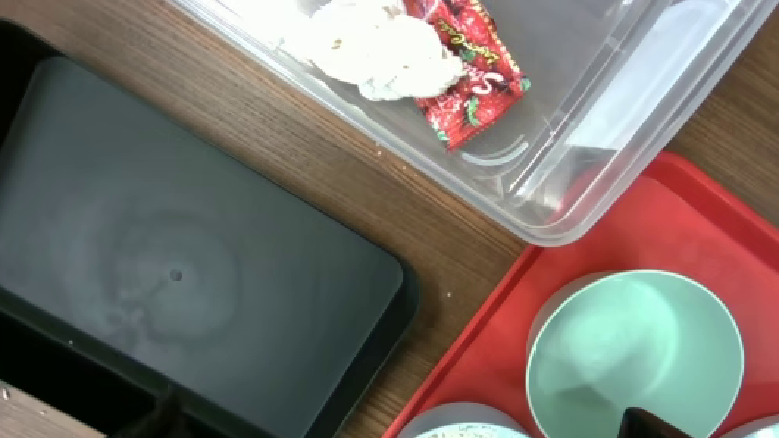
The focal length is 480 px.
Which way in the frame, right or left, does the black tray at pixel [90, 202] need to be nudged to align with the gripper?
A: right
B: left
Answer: A
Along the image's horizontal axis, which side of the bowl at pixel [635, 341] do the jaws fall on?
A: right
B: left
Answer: B
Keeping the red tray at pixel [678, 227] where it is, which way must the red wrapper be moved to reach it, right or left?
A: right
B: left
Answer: A
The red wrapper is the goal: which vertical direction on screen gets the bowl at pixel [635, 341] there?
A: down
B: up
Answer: B
